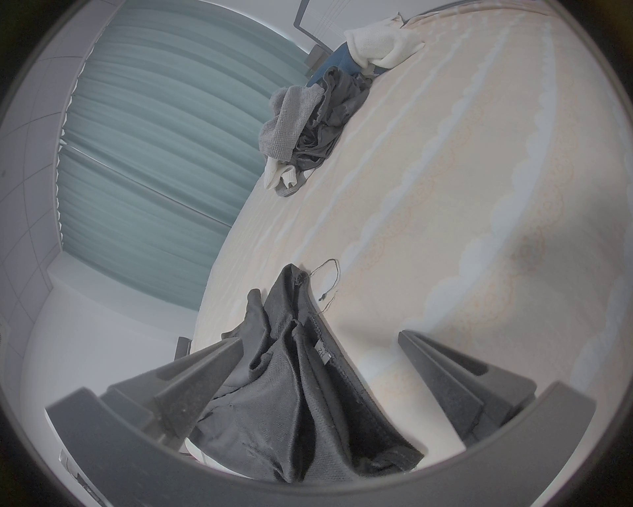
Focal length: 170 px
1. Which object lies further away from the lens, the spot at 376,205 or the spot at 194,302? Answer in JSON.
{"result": "spot at 194,302"}
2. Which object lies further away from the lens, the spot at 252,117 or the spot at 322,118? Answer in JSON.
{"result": "spot at 252,117"}
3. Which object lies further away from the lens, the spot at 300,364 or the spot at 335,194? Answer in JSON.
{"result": "spot at 335,194"}
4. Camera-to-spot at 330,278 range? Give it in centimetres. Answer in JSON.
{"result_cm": 14.8}
